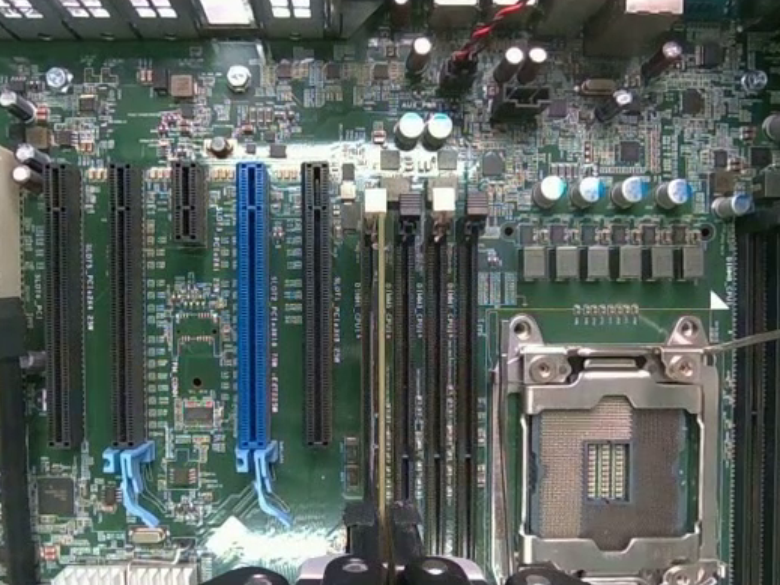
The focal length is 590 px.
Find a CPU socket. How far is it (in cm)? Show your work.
Location: (618, 459)
Opposite edges: (518, 469), (718, 464)
Size in pixels = √((718 − 518)² + (469 − 464)²) = 200 px
Physical size ≈ 6.8 cm
Distance = focal length × physical size / size in pixels = 590 × 6.8 / 200 = 20.1 cm
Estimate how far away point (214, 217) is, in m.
0.195
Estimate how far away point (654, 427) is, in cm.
19.5
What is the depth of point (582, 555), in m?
0.194
